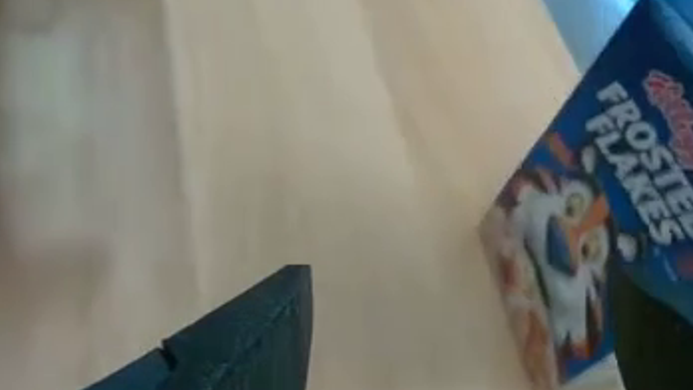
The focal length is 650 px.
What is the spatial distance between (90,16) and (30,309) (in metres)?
0.218

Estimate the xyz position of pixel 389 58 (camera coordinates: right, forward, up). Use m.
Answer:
(0.020, 0.296, 0.063)

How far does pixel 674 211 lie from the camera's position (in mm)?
154

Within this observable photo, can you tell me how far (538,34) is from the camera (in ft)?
1.067

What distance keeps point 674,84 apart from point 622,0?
2232 millimetres

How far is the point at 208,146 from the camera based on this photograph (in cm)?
25.2

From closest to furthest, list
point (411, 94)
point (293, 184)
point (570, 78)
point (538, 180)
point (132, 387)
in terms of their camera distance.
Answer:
point (132, 387)
point (538, 180)
point (293, 184)
point (411, 94)
point (570, 78)

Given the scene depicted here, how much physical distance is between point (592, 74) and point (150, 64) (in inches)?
13.70

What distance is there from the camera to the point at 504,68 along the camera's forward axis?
0.307 m

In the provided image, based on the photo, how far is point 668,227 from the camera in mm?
155

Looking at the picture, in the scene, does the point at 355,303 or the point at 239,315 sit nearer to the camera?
the point at 239,315

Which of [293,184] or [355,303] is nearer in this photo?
[355,303]

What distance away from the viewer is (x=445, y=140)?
0.276 metres

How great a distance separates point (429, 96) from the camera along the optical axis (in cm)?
28.8

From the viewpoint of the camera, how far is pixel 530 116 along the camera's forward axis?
0.963 feet

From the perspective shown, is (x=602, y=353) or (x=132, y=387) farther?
(x=602, y=353)

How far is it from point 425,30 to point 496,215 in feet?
0.374

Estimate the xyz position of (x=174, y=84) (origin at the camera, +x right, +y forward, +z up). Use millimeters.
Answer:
(-68, 265, 45)

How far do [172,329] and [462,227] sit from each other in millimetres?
187

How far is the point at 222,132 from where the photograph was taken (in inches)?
10.11

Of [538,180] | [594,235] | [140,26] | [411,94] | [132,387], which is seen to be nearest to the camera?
[132,387]

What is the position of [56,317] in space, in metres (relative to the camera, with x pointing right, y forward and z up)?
(-0.150, 0.355, -0.064)

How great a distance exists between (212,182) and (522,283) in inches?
4.67
